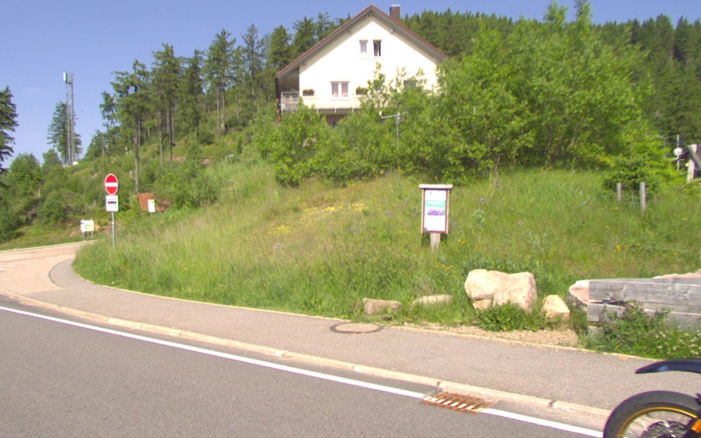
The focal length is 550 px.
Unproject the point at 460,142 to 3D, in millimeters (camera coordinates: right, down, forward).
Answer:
(3337, -2299, 17426)

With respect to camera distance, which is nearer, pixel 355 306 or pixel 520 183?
pixel 355 306

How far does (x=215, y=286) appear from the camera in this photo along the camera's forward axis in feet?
36.8

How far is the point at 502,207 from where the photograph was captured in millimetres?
13104

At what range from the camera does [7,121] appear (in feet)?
236

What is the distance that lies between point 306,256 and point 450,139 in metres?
5.96

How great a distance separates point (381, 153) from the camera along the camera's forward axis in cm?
2247

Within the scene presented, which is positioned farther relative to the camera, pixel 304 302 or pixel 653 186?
pixel 653 186

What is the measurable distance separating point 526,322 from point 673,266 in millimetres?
3039

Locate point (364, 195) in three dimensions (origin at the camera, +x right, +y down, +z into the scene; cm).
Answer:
(44, -76, 1842)

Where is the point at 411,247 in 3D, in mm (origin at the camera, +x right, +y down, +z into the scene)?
(1271, 611, 11990)

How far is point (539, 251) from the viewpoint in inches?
410

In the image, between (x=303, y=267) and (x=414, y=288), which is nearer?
(x=414, y=288)

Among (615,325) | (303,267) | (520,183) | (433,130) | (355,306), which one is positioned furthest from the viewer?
(433,130)

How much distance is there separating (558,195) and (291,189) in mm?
13382

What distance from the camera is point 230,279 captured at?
11.1m

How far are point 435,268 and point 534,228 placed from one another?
2.48 m

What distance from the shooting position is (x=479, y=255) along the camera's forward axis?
416 inches

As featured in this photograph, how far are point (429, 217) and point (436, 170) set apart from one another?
6.45m

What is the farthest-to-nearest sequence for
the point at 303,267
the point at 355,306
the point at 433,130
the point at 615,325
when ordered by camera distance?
1. the point at 433,130
2. the point at 303,267
3. the point at 355,306
4. the point at 615,325

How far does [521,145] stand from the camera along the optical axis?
18.3 m

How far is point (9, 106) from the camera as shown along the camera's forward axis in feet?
237

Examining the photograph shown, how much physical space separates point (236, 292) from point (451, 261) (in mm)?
4083
